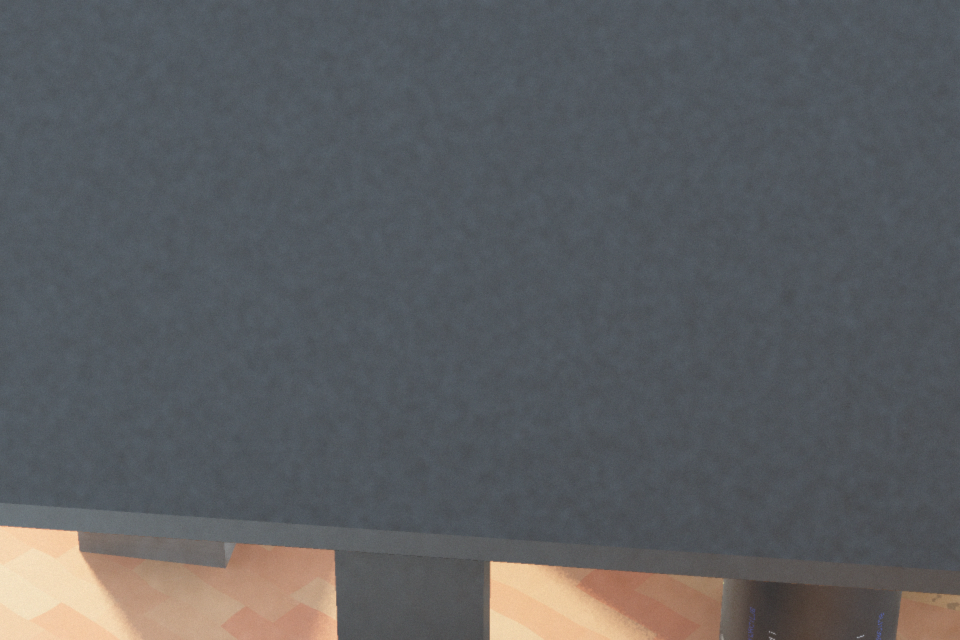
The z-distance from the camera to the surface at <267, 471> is 88.3 cm.
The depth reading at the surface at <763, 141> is 79.0 cm.
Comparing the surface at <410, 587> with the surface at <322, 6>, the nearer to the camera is the surface at <322, 6>.
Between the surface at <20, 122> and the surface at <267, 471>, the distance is 15.6 cm.
